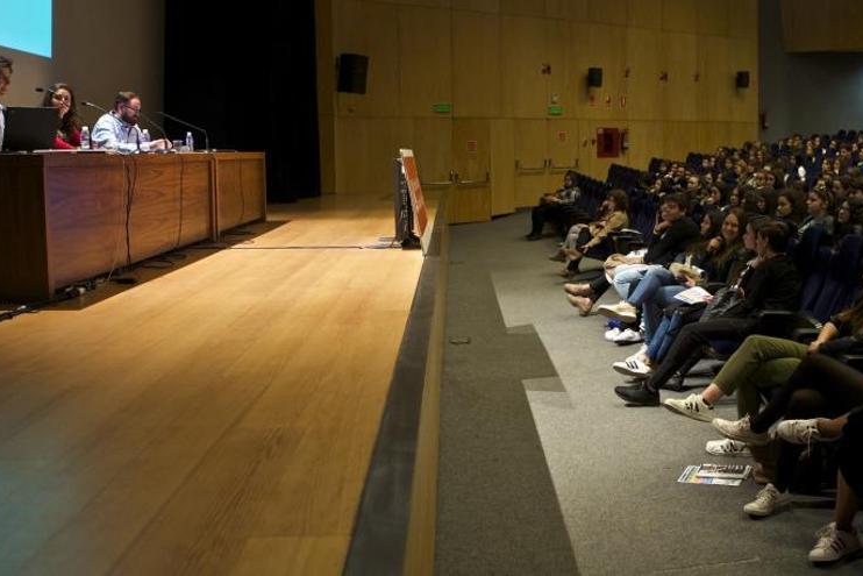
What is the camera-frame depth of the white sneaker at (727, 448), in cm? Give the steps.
Edge pixels: (704, 448), (749, 451)
True span across the view ≈ 18.5 cm
Apparent span = √((749 - 704)² + (451 - 448)²) = 45 px
Focal length ≈ 990 px
Distance = focal length × true span / apparent span = 990 × 18.5 / 45 = 407.0 cm
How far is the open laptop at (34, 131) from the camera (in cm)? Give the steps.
Edge pixels: (4, 129), (58, 129)
True span across the view ≈ 24.0 cm
Apparent span = 58 - 4 = 54 px
Distance = focal length × true span / apparent span = 990 × 24.0 / 54 = 440.0 cm
